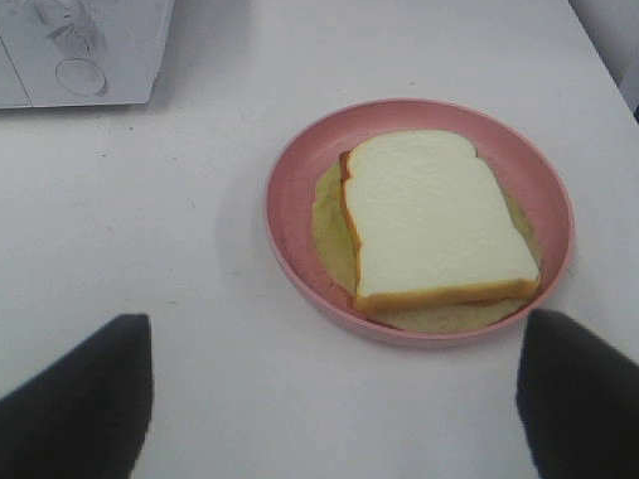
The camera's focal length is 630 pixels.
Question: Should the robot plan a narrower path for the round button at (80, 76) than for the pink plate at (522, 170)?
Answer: yes

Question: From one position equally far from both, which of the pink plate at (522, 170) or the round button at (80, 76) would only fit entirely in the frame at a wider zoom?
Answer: the pink plate

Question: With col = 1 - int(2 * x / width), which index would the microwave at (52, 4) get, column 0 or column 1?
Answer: column 1

